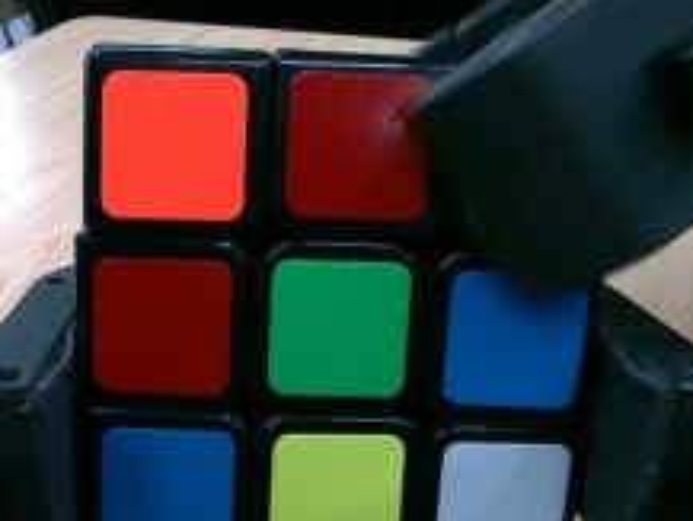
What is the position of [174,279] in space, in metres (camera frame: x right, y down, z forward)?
(-0.019, 0.002, 0.076)

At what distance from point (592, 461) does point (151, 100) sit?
6.5 cm

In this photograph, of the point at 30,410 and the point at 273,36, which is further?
the point at 273,36

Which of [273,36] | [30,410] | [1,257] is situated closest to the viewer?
[30,410]

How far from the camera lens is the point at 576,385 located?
0.276 ft

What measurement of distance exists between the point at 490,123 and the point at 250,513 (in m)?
0.051

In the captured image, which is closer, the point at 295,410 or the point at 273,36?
the point at 295,410

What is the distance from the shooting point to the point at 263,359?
0.079 m

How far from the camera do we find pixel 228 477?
0.080 meters

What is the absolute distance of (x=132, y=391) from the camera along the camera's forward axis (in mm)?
78

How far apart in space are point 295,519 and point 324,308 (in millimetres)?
26

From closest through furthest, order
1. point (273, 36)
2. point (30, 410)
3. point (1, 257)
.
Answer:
point (30, 410) < point (1, 257) < point (273, 36)

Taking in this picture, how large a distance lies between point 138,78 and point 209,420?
3.9 centimetres

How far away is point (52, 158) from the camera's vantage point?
1.253 feet

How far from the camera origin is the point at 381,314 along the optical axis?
0.079 m

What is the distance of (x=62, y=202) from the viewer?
1.118 ft

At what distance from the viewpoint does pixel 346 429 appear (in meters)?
0.081

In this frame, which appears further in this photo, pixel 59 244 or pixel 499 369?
pixel 59 244

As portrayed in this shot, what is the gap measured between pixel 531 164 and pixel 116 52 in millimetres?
44

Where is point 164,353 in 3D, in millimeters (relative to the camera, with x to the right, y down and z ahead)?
(-21, 11, 77)

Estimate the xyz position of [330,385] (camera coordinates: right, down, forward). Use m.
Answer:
(-0.002, 0.014, 0.080)

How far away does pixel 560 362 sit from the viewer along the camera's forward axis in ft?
0.273
